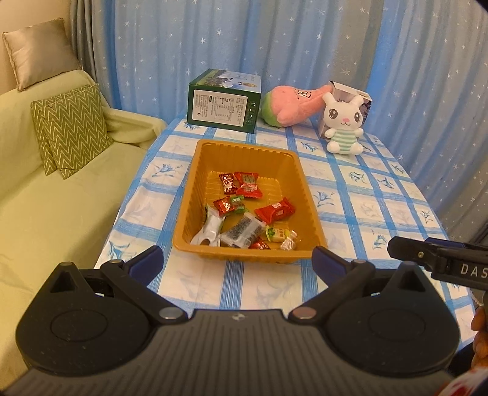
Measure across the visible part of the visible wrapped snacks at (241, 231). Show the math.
Physical size ≈ 4.0 cm
Edges: (235, 225), (253, 243)
Size in pixels = √((253 - 235)² + (243 - 225)²) = 25 px
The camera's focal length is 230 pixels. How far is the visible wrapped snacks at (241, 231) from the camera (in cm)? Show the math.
Distance = focal length · physical size / size in pixels = 230 · 4.0 / 25 = 36.8 cm
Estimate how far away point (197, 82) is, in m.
0.590
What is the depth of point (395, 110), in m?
0.757
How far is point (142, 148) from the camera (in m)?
1.134
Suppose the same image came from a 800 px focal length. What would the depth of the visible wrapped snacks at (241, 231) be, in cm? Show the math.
Distance = focal length · physical size / size in pixels = 800 · 4.0 / 25 = 128.0 cm
